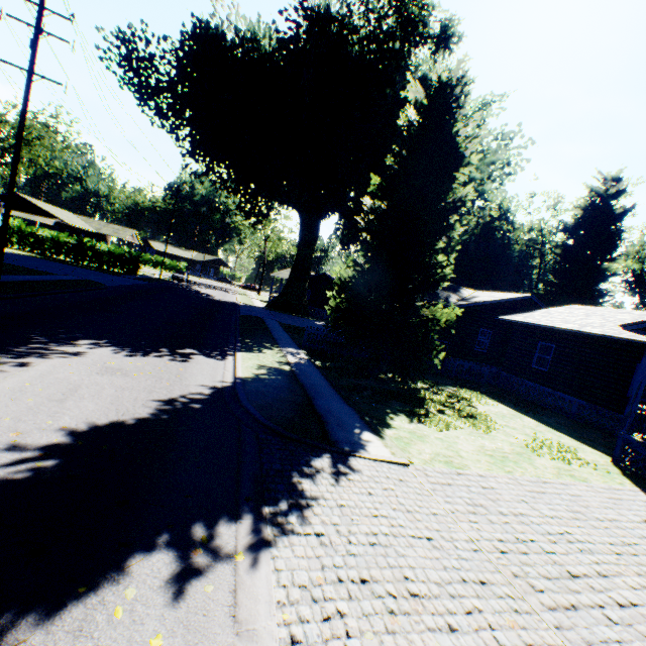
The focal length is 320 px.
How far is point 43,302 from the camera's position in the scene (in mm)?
13531

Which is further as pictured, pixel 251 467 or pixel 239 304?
pixel 239 304

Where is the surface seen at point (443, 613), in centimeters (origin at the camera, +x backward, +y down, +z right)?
(-345, 310, 129)

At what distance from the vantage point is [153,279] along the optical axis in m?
40.1

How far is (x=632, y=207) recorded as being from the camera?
117ft

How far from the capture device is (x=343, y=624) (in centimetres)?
307

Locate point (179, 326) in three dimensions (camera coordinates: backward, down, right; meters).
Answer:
(-15.39, 0.17, -6.85)

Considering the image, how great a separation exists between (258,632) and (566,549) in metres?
5.21

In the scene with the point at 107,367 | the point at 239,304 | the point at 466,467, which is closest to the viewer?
the point at 466,467

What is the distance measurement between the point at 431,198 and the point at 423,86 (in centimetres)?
3337

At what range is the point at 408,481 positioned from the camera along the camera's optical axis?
6.11 meters

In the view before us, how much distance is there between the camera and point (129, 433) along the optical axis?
5422mm

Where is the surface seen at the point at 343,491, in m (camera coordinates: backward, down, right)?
(-5.22, 2.72, 0.33)

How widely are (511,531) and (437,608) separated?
8.83ft

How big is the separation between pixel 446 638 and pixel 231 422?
4860 millimetres

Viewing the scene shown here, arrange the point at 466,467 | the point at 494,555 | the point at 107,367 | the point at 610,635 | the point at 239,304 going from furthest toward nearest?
the point at 239,304 > the point at 107,367 > the point at 466,467 > the point at 494,555 > the point at 610,635

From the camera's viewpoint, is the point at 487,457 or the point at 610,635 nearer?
the point at 610,635

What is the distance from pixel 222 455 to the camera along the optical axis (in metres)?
5.45

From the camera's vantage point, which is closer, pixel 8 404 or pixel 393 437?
pixel 8 404

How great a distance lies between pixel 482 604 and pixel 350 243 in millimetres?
46674

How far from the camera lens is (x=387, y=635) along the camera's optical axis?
305 cm

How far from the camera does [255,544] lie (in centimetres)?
378

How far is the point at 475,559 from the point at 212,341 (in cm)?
1202
